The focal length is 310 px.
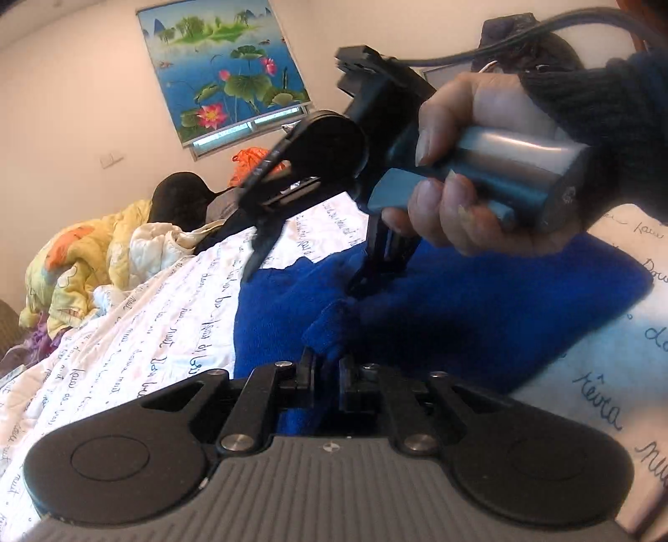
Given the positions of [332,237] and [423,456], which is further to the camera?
[332,237]

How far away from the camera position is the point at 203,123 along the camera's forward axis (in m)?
2.01

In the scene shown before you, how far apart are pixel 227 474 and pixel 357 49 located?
0.18 metres

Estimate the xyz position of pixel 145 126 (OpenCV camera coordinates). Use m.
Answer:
(-1.326, -1.104, 1.762)

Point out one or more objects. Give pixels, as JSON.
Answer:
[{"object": "blue knit garment", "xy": [481, 317]}]

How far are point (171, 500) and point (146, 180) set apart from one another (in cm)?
233.5

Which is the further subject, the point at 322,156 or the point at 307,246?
the point at 307,246

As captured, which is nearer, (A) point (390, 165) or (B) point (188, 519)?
(B) point (188, 519)

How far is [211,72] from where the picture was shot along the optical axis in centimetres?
193.7

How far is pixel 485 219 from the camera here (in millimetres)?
116

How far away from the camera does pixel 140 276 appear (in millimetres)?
761

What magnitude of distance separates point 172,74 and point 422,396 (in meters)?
2.62

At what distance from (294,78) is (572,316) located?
2.91 meters

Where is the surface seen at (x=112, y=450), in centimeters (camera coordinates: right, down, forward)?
(-4.6, 3.7, 4.7)

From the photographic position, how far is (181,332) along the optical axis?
0.36 metres

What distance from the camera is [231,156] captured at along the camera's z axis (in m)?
2.21

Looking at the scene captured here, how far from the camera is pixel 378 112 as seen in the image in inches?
6.06

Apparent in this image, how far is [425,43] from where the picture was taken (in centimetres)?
183.3
